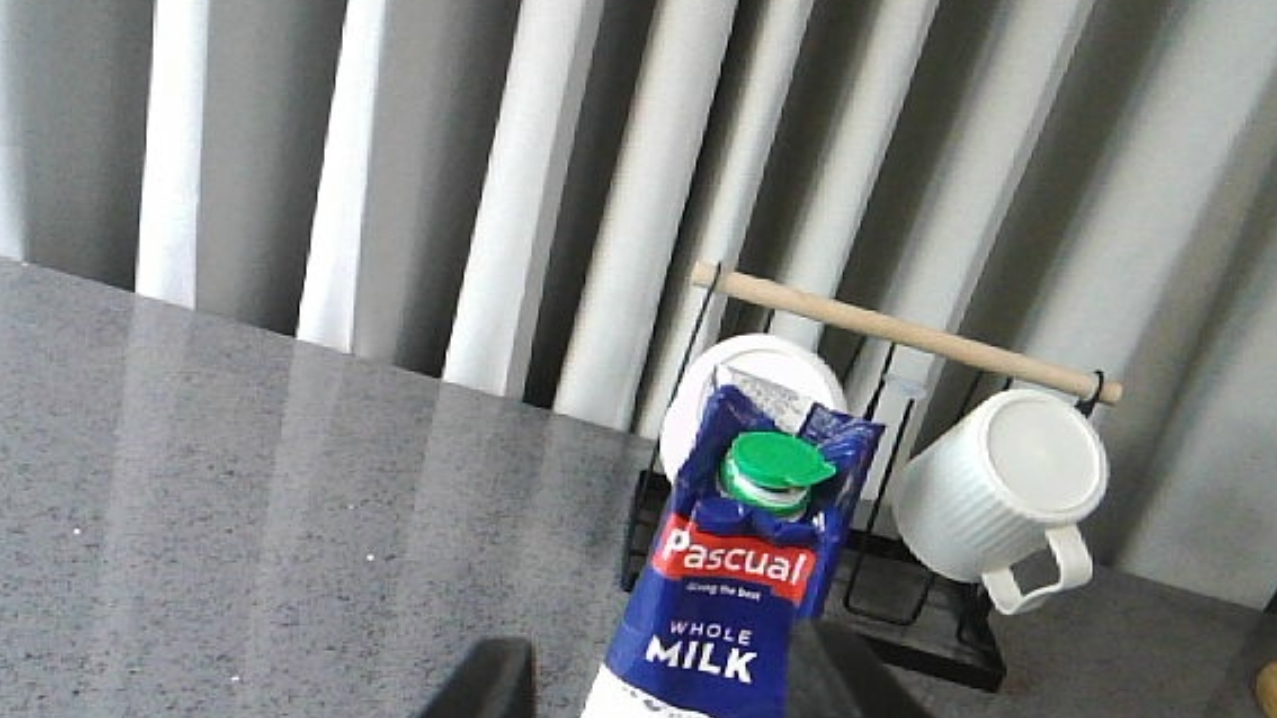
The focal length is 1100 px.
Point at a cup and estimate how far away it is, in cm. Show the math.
Pixel: (1003, 489)
Edges: (937, 571), (1099, 439)
Apparent span = sqrt((1099 - 937)^2 + (571 - 439)^2) = 209 px
Actual span: about 11.6 cm
Distance from the camera = focal length * actual span / apparent span = 1100 * 11.6 / 209 = 61.1 cm
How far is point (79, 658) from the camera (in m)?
0.462
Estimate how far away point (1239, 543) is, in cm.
82.7
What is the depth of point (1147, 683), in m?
0.691
